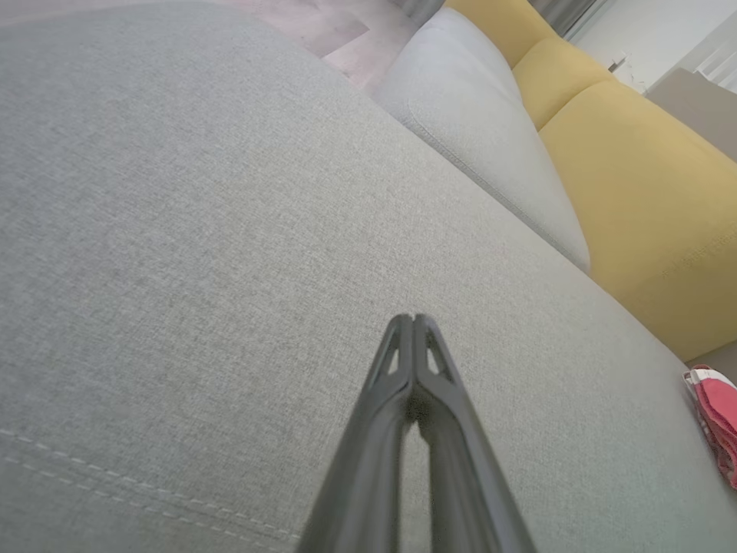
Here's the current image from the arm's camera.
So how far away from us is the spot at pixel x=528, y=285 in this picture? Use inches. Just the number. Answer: 14.7
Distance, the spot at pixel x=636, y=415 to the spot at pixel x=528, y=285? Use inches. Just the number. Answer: 6.8
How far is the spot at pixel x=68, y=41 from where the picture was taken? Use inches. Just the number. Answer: 9.9
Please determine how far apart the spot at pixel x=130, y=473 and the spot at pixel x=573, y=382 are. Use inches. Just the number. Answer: 12.7
